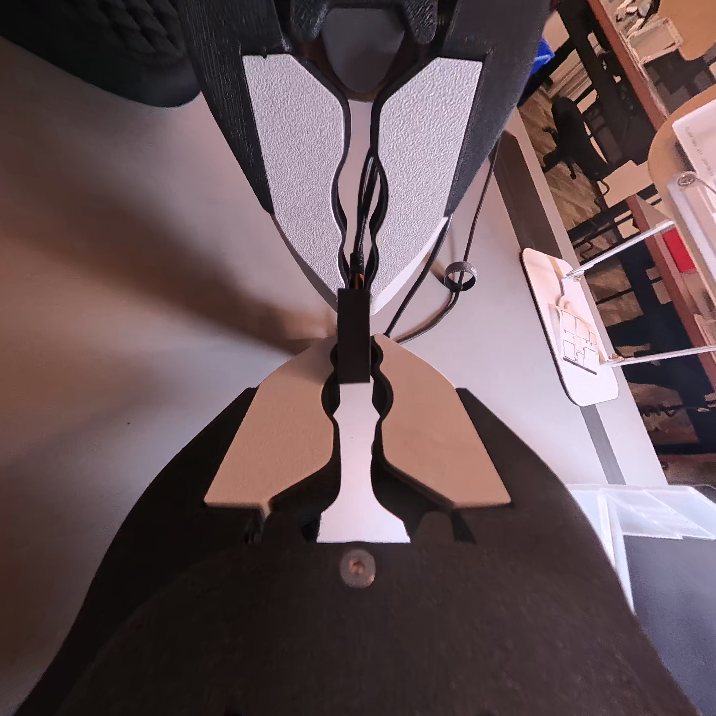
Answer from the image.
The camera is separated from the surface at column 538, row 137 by 3.26 metres.
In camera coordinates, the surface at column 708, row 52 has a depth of 1.80 metres.
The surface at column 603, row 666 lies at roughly 0.04 metres from the camera.
